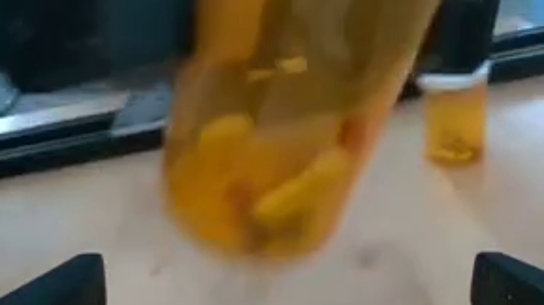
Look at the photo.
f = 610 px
What is the distance between the camera and the surface at (51,166)?
I'd estimate 56.0 cm.

What's the depth to the bottle at (287,78)?
It's 10.6 cm away.

Judge whether the surface at (377,44) lies more than 8 cm away from the camera.
yes

